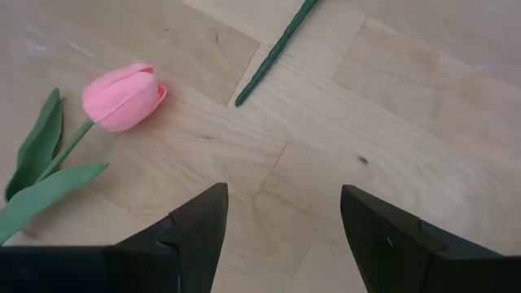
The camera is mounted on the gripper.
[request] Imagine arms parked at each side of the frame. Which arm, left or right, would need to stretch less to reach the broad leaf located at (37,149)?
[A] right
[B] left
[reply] [B] left
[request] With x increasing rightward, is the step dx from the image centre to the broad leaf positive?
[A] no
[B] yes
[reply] [A] no
